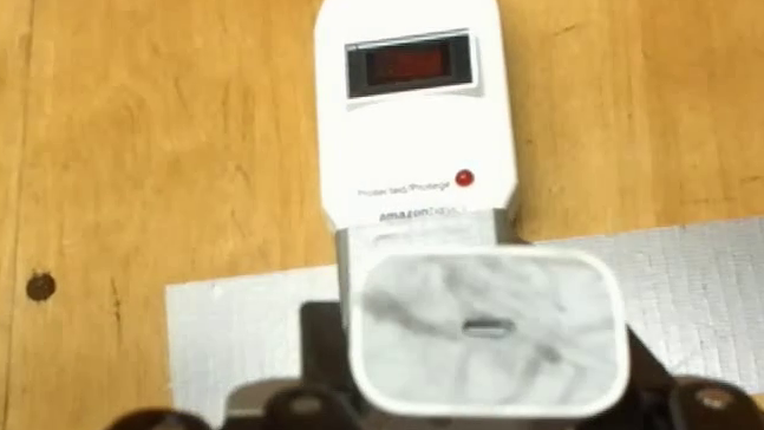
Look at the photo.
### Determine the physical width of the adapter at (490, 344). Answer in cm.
3

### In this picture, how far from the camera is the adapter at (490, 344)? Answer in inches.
6

